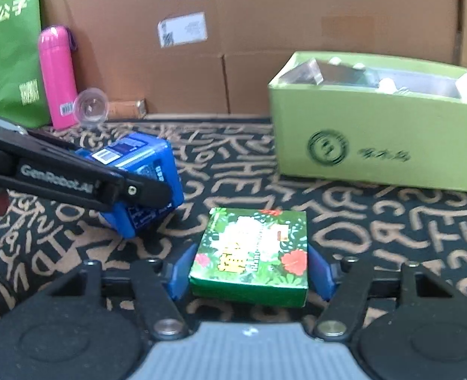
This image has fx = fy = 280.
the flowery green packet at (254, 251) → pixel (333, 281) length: 4.2 cm
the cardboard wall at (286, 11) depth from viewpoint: 29.6 cm
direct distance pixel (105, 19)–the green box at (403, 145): 47.1 cm
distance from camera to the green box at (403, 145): 18.6 cm
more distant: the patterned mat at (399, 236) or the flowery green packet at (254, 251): the patterned mat
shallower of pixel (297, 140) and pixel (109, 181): pixel (109, 181)
